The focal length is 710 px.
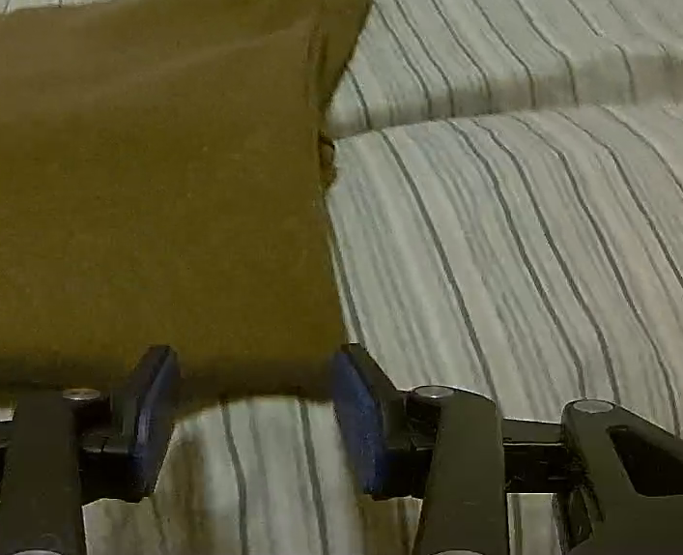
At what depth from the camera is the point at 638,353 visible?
0.589 ft

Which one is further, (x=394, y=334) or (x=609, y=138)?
(x=609, y=138)

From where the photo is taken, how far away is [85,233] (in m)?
0.208

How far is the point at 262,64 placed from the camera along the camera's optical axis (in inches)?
10.19

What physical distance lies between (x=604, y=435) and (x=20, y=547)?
0.230ft

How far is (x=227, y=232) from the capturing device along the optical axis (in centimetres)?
20.9

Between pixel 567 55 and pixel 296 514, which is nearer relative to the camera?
pixel 296 514

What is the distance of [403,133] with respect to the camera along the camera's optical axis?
25.4cm

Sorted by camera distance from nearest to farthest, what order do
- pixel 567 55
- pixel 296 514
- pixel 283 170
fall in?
pixel 296 514 < pixel 283 170 < pixel 567 55

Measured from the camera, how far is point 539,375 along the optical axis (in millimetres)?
177

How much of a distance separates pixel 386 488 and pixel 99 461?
4.0 cm

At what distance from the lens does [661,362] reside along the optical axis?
17.8cm

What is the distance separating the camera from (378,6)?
1.050 feet

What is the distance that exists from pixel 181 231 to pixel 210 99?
0.200 ft

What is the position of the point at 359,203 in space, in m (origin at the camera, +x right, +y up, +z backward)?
(0.006, 0.023, -0.225)

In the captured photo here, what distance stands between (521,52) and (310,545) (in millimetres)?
218

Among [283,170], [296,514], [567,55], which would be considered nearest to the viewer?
[296,514]

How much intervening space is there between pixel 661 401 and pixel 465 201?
0.289 ft

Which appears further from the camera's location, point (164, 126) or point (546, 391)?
point (164, 126)

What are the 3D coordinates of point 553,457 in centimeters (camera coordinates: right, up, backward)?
(2.8, -2.4, -9.2)

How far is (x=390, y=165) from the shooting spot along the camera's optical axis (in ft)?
0.783

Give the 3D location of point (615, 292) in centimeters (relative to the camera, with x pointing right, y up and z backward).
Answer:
(7.7, -0.6, -19.3)

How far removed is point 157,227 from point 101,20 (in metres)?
0.147
